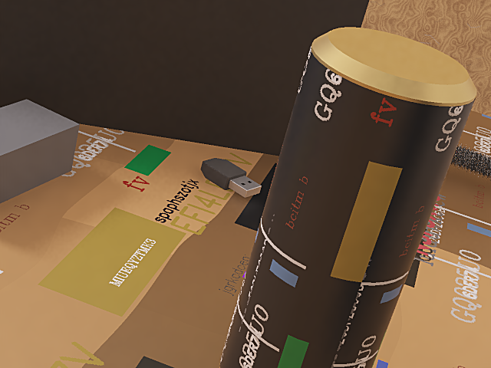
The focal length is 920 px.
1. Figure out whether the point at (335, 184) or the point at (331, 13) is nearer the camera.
That's the point at (335, 184).
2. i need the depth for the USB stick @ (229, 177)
46.9cm from the camera.
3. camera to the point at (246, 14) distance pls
Somewhere near 48.4cm.
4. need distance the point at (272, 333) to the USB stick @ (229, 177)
Roughly 17.4cm.
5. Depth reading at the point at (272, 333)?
Maybe 30.3cm.
